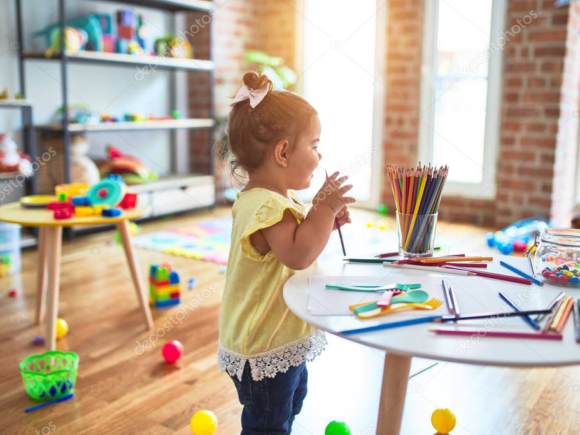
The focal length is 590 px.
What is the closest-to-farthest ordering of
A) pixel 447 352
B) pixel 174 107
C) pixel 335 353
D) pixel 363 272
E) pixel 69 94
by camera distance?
pixel 447 352, pixel 363 272, pixel 335 353, pixel 69 94, pixel 174 107

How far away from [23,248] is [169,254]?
2.64 ft

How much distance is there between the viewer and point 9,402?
5.25ft

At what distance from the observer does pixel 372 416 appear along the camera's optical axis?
149 cm

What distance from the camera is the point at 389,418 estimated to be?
1.02m

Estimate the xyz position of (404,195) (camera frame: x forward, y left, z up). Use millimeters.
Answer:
(1117, -219, 41)

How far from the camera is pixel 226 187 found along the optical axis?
4.64 m

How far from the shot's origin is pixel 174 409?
5.12 ft

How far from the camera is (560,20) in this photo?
344 centimetres

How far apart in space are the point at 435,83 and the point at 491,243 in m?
1.32

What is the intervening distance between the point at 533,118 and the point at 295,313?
3.25m

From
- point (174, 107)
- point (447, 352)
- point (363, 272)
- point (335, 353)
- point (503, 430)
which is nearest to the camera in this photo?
point (447, 352)

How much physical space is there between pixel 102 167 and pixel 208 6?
138cm

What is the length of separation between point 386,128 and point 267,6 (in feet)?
4.76

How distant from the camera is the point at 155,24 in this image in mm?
4227

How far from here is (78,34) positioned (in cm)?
340

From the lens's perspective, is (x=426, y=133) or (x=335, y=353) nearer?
(x=335, y=353)

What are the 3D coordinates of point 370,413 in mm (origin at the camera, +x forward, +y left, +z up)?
(1510, -208, -505)

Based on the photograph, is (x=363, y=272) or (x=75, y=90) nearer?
(x=363, y=272)

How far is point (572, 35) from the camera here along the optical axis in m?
3.49

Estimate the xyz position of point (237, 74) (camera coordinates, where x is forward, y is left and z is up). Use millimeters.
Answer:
(4638, 410, 1127)

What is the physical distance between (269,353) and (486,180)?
329cm

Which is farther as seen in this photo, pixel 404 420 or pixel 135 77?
pixel 135 77
